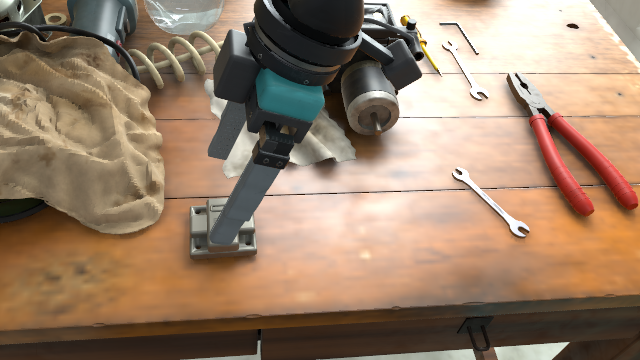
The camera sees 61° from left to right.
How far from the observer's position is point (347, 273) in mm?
474

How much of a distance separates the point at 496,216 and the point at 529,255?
0.050 meters

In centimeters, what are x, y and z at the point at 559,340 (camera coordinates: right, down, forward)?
(25.8, 17.3, 58.0)

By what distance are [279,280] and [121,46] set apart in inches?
12.72

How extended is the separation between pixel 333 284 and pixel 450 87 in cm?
32.1

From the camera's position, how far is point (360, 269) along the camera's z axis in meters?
0.478

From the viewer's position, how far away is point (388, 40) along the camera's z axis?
0.580 metres

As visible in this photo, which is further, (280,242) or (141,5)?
(141,5)

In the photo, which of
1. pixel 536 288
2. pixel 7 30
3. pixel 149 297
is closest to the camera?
pixel 149 297

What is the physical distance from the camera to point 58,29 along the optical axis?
1.830ft

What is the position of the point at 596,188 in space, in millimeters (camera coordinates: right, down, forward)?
(294, 9, 575)

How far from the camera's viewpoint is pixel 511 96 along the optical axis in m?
0.665

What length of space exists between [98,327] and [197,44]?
1.237 ft

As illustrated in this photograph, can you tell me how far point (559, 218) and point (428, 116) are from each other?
0.181m

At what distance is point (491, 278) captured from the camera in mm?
486

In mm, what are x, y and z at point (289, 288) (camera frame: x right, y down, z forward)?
(-26, 92, 459)

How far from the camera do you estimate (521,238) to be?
0.519m

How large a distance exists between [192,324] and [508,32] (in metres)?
0.589

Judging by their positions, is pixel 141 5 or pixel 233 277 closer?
pixel 233 277

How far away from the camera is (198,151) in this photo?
55.2cm

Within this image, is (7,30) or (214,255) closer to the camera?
(214,255)

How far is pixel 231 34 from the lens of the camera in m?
0.346

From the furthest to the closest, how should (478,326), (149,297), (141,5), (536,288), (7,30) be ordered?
(141,5) > (7,30) > (478,326) > (536,288) > (149,297)
